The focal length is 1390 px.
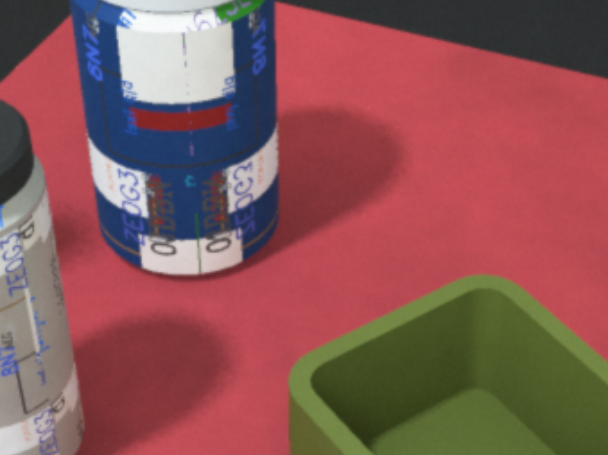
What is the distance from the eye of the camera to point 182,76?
0.546m

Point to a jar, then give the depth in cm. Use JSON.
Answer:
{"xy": [178, 77], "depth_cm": 54.6}

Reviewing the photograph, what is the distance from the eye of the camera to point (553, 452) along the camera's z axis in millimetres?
536

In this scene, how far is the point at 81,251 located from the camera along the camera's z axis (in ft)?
2.077

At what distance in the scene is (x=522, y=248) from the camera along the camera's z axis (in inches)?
24.95

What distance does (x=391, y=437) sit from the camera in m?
0.543

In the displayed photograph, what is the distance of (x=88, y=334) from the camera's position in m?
0.593

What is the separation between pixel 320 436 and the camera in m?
0.476
